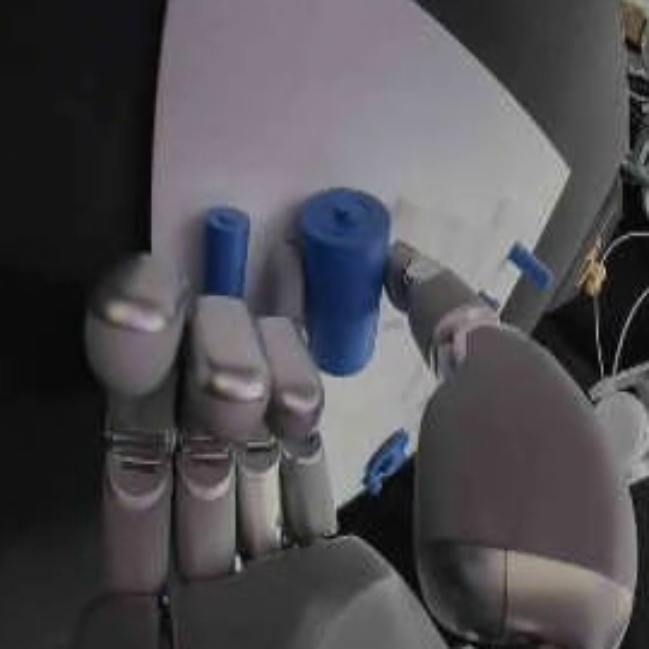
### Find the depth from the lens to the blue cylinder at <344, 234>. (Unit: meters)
About 0.107 meters from the camera.

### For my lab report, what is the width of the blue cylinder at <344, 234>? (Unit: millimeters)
Something like 27 millimeters.

